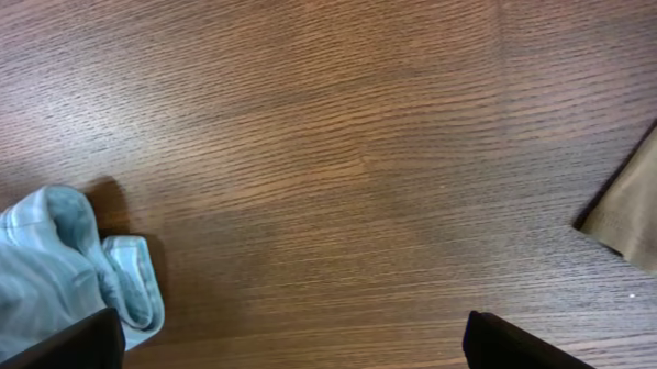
If this photo were rotated a quarter turn anticlockwise, which part would the garment @ x=40, y=275 end up in, top or bottom?
Options: bottom | top
bottom

If this photo were placed immediately to the left of another photo, would the garment @ x=40, y=275 be closer to the join than to this photo's outer edge?
Options: no | yes
no

The cloth @ x=619, y=224 would end up on which side, left or right, if the picture were turned through 360°?
Options: right | left
right

Suppose the cloth @ x=619, y=224 gets flicked horizontally so it leaves the picture as soon as possible. Does it go right or left?
Options: right | left
right

